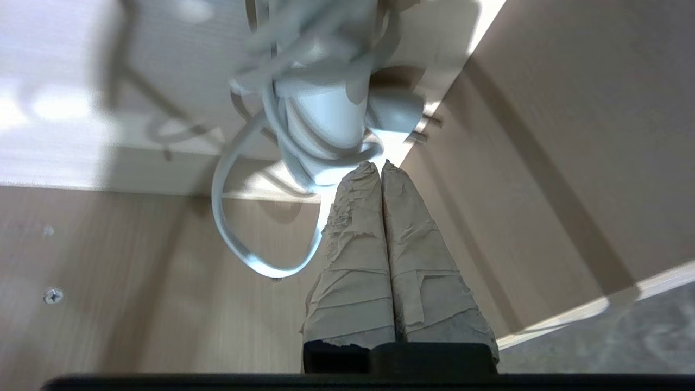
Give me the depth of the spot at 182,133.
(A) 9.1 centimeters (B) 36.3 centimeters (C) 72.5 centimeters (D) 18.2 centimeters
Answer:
(D)
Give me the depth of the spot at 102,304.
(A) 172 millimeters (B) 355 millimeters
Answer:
(A)
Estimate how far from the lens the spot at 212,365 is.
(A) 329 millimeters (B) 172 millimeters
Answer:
(B)
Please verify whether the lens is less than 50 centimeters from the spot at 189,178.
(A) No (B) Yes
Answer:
(B)
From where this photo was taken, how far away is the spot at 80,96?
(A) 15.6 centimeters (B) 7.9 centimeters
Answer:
(A)
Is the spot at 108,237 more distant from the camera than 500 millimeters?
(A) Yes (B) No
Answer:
(B)
